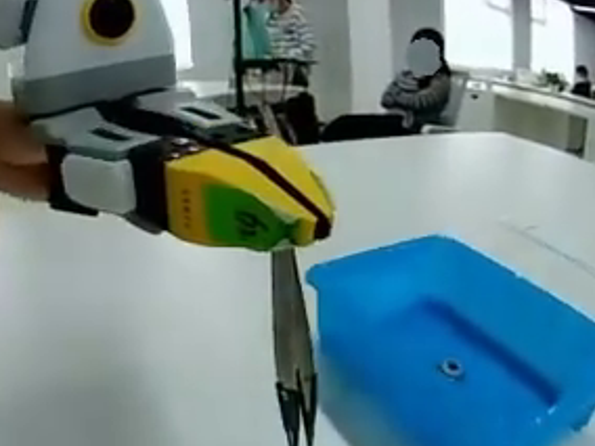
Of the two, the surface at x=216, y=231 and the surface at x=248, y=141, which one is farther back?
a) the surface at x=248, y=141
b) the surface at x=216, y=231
a
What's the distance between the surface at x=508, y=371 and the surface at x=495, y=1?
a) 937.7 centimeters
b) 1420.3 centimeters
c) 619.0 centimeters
c
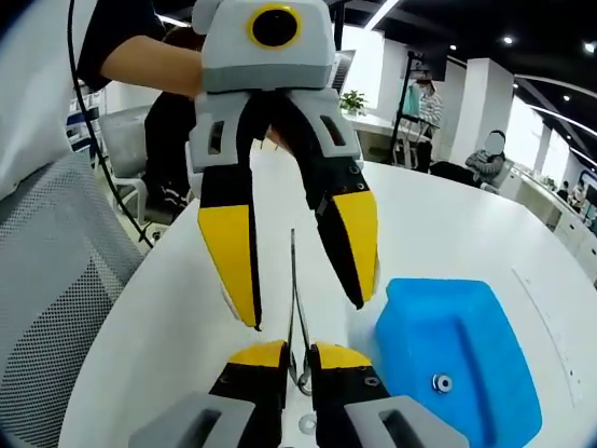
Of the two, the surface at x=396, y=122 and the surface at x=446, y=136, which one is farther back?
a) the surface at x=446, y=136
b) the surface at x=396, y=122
a
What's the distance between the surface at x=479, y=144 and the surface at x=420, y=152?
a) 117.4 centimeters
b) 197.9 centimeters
b
